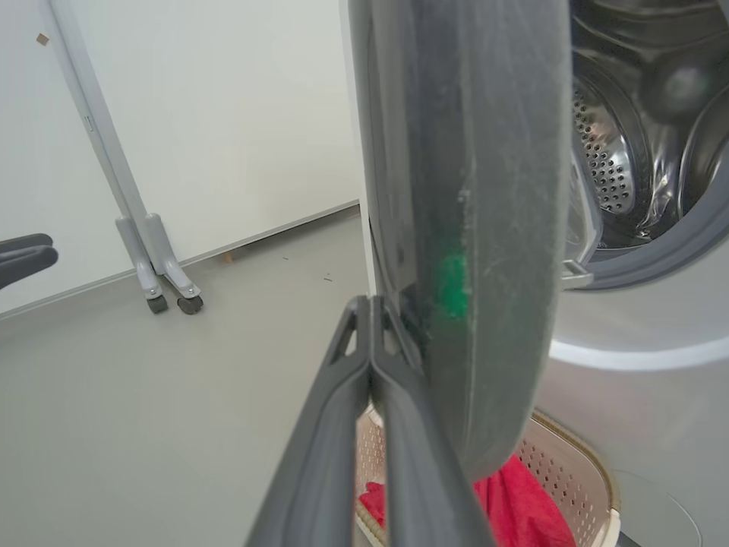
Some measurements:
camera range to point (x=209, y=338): 83.9 centimeters
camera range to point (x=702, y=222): 27.4 centimeters
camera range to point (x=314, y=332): 83.9 centimeters
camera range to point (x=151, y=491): 52.8 centimeters
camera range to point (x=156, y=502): 51.3 centimeters
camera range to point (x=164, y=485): 53.7 centimeters
